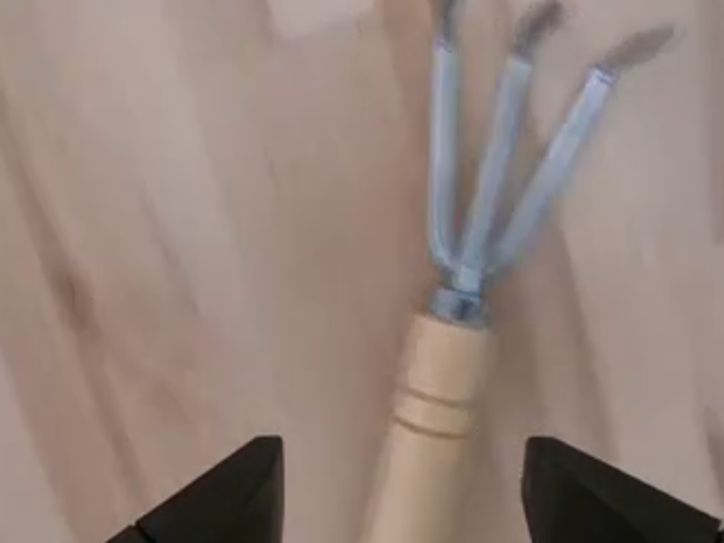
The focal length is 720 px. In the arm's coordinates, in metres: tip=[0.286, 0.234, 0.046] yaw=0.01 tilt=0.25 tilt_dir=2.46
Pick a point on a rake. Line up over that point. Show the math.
Rake: pixel (409, 497)
Where the gripper would land: (433, 401)
Gap right in the picture ≈ -0.005 m
Gap up in the picture ≈ -0.024 m
Picture right, in the arm's axes = (cos(yaw), sin(yaw)) = (cos(0.01), sin(0.01)) = (1.000, 0.010)
Picture up, in the arm's axes = (-sin(yaw), cos(yaw)) = (-0.010, 1.000)
Move = gap right · picture right + gap up · picture up = -0.005 · (1.000, 0.010) + (-0.024) · (-0.010, 1.000) = (-0.005, -0.024) m
Target = tip + move = (0.286, 0.234) + (-0.005, -0.024) = (0.281, 0.210) m
Distance to move = √((-0.005)² + (-0.024)²) = 0.025 m
Already lined up (within 0.02 m)? 0.025 ≥ 0.02, so no
